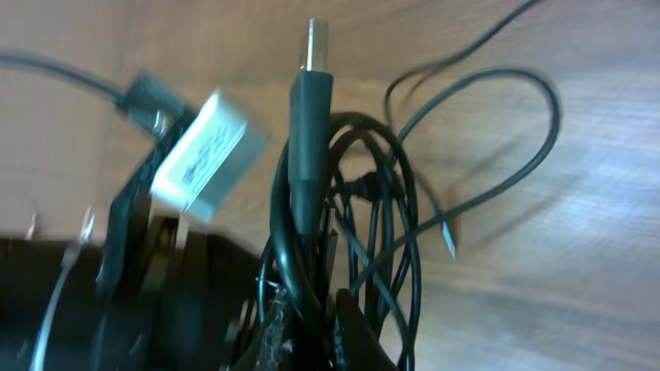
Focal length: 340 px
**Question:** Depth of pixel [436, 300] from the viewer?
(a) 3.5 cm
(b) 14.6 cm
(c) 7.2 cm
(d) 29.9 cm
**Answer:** d

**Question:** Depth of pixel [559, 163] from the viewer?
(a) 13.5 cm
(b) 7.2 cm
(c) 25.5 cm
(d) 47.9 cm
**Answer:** c

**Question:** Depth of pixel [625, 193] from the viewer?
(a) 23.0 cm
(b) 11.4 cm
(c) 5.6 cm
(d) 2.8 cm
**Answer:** a

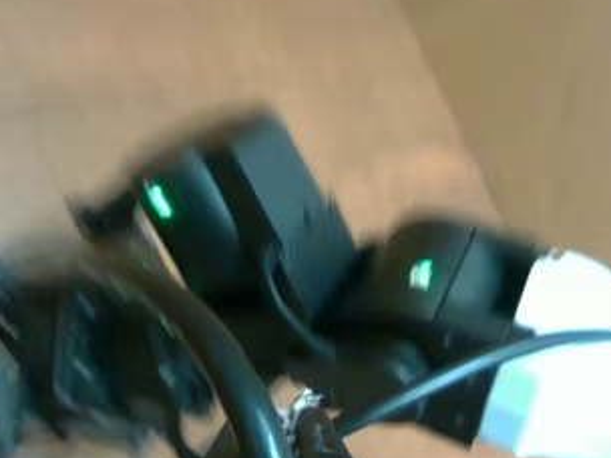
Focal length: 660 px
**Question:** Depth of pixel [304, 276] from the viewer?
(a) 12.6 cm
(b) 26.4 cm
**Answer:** b

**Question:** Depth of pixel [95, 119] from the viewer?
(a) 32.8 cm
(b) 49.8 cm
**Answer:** b

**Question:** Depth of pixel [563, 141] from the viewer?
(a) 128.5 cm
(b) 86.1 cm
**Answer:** b

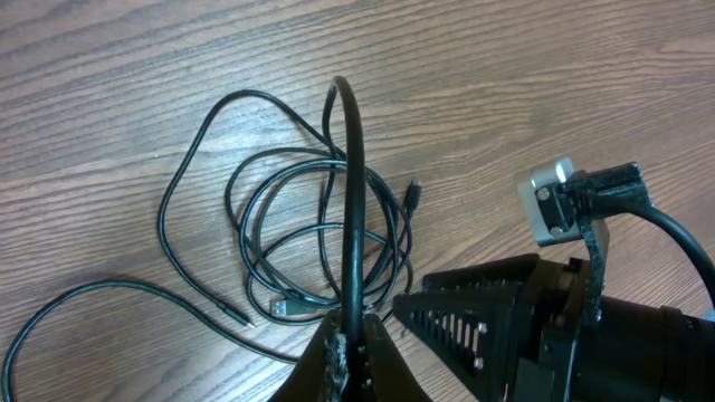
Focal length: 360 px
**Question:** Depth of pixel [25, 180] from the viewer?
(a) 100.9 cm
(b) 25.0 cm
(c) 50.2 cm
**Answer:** b

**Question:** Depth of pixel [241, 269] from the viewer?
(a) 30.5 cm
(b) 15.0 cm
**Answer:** a

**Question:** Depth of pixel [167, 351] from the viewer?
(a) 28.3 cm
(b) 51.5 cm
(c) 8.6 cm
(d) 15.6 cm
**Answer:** a

